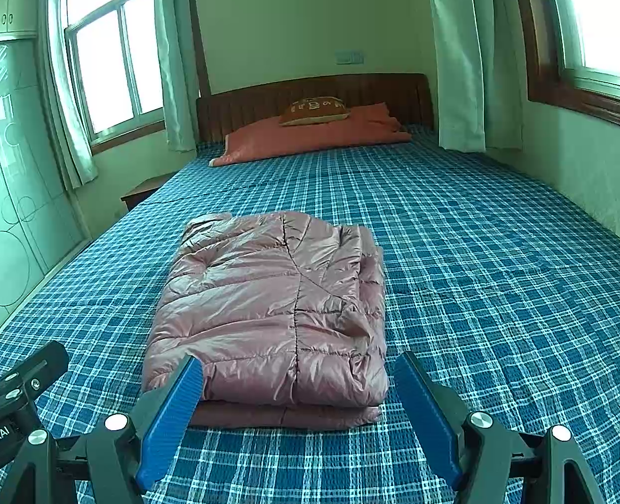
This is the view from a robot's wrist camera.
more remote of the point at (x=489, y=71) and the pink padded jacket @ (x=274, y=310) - The point at (x=489, y=71)
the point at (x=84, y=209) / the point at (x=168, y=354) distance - 2766 mm
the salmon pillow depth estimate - 1474 mm
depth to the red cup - Not in the image
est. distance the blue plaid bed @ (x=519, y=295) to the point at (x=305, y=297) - 334 mm
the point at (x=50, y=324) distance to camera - 500 mm
